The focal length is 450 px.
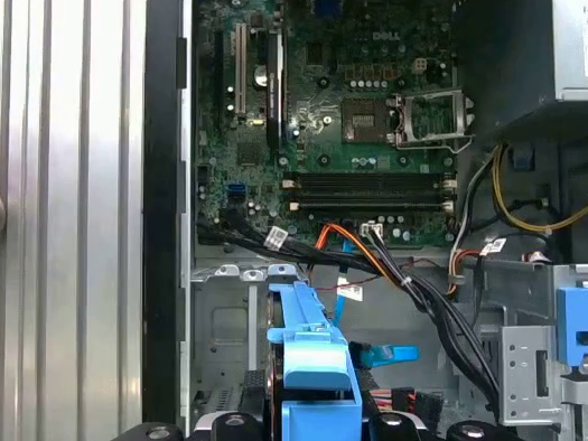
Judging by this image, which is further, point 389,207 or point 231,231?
point 389,207

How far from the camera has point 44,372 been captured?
1.377ft

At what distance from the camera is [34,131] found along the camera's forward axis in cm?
42.9

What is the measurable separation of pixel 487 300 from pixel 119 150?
0.358 m

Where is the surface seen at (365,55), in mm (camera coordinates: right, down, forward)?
(68, -158, 427)

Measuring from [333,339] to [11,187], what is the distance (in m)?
0.415

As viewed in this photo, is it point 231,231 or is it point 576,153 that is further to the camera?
point 576,153

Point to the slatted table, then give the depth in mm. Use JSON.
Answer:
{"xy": [44, 283], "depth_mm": 423}

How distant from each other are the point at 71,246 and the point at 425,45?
0.394 meters

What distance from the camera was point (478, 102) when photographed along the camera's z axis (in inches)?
15.51

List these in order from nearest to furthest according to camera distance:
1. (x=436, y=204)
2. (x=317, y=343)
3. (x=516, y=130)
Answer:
1. (x=317, y=343)
2. (x=516, y=130)
3. (x=436, y=204)

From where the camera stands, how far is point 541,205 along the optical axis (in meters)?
0.434

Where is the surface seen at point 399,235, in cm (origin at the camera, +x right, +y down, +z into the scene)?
(9.7, 1.4, 41.6)

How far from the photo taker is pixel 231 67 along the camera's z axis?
0.418 meters

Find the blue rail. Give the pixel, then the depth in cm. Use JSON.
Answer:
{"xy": [322, 435], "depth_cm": 11.6}

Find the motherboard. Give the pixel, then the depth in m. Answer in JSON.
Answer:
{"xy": [335, 115], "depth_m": 0.423}

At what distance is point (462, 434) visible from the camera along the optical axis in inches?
4.36

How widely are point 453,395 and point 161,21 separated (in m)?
0.396

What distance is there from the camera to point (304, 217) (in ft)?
1.349

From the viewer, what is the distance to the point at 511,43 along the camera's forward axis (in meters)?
0.340
